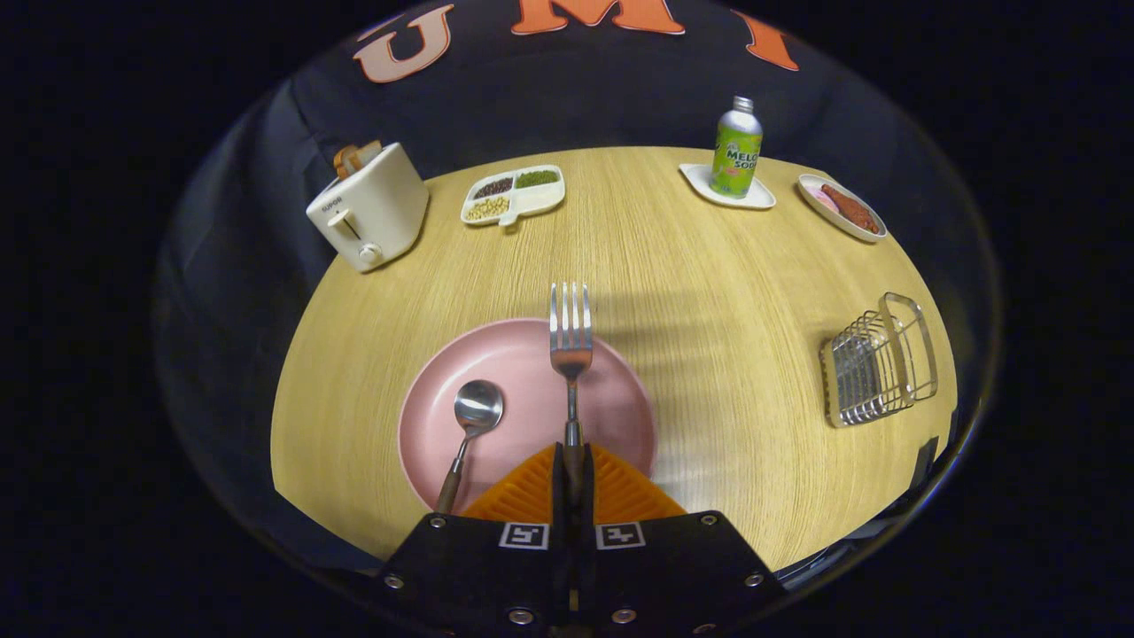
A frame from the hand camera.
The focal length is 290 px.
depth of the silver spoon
About 22.0 cm.
